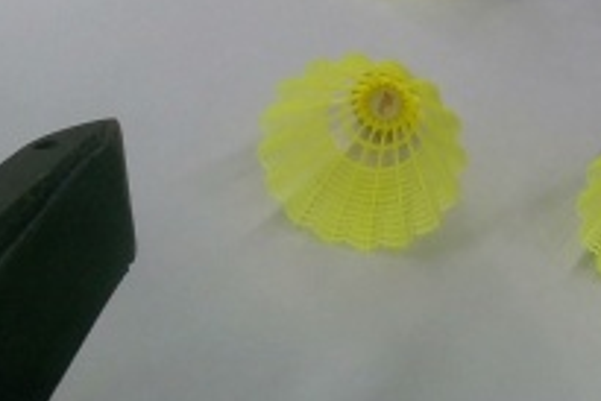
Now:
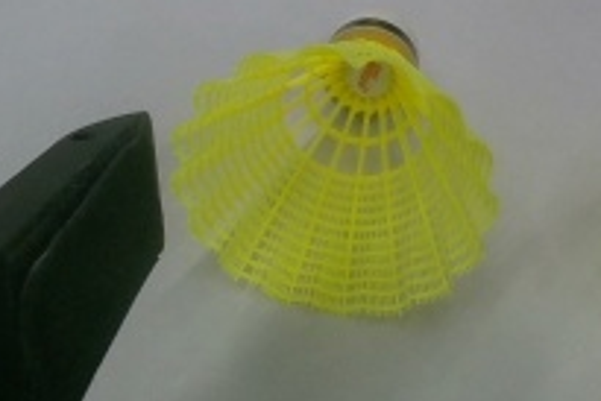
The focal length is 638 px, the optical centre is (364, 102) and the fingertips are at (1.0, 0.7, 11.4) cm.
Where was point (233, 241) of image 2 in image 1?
[293, 202]
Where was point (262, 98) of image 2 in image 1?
[313, 106]
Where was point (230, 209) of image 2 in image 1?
[294, 179]
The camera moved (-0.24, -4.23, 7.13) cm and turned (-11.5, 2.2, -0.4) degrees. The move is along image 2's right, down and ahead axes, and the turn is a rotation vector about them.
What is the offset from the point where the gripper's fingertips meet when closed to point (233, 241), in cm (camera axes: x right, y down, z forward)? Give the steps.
In image 1: (293, 202)
Lens distortion: small
Corrected for the turn = (293, 202) rotated by (11.5, -2.2, 0.4) degrees = (269, 73)
Parallax in y = 73 - 241 = -168 px
Pixels from centre = 73 - 102 = -29 px
Depth = (focal length * move down - pixels from centre * move ahead) / parallax = (638 * (-4.23) - (-29) * 7.13) / (-168) = (-2698.74 - (-206.77)) / (-168) = -2491.97 / (-168) = 14.8 cm
Right of the camera = (x - centre x) * depth / focal length = (233 - 364) * 14.8 / 638 = -3.0 cm
Down from the camera = (y - centre y) * depth / focal length = (241 - 102) * 14.8 / 638 = 3.2 cm
Offset = (right, down, depth) - fingertips = (-3.0, 3.2, 14.8) - (1.0, 0.7, 11.4) = (-4.0, 2.5, 3.4) cm
Between the fingers? no
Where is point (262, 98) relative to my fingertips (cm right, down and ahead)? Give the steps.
In image 1: (313, 106)
Lens distortion: small
Corrected for the turn = (313, 106) rotated by (11.5, -2.2, 0.4) degrees = (287, -24)
Parallax in y = -24 - 98 = -122 px
Pixels from centre = -24 - 102 = -126 px
Depth = (focal length * move down - pixels from centre * move ahead) / parallax = (638 * (-4.23) - (-126) * 7.13) / (-122) = (-2698.74 - (-898.38)) / (-122) = -1800.36 / (-122) = 14.8 cm
Right of the camera = (x - centre x) * depth / focal length = (262 - 364) * 14.8 / 638 = -2.4 cm
Down from the camera = (y - centre y) * depth / focal length = (98 - 102) * 14.8 / 638 = -0.1 cm
Offset = (right, down, depth) - fingertips = (-2.4, -0.1, 14.8) - (1.0, 0.7, 11.4) = (-3.4, -0.8, 3.4) cm
Between the fingers? no
